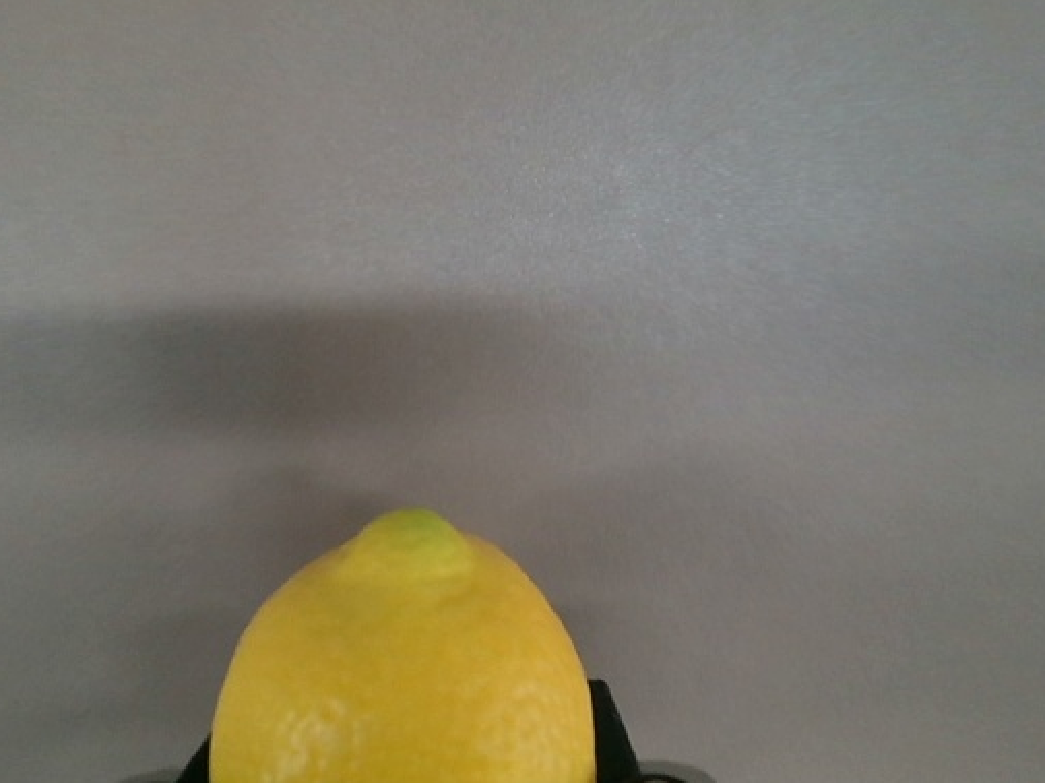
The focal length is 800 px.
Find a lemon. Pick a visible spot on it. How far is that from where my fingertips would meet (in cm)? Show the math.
Where the fingertips would meet: at (423, 717), depth ~ 16.4 cm
Lemon: at (403, 734), depth ~ 10.1 cm
Forward = object depth - fingertip depth = 10.1 - 16.4 = -6.3 cm
Right of the fingertips ~ 0.2 cm
Down from the fingertips ~ -2.1 cm
Distance = sqrt(forward**2 + right**2 + down**2) = sqrt((-6.3)**2 + 0.2**2 + (-2.1)**2) = 6.6 cm
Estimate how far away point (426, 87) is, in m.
0.178
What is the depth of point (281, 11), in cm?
17.6
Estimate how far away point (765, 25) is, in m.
0.175
